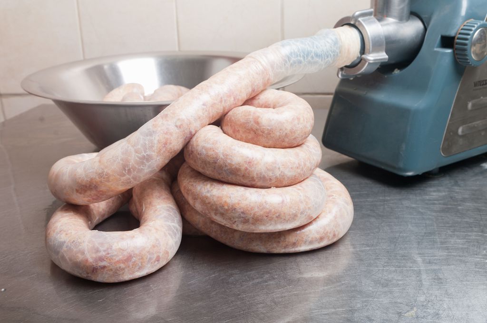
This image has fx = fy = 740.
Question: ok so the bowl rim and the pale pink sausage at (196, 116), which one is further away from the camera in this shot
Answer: the bowl rim

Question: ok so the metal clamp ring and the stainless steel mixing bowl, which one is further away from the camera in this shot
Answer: the stainless steel mixing bowl

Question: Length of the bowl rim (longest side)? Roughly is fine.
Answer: 35 centimeters

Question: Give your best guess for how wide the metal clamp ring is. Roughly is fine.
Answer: 7 centimeters

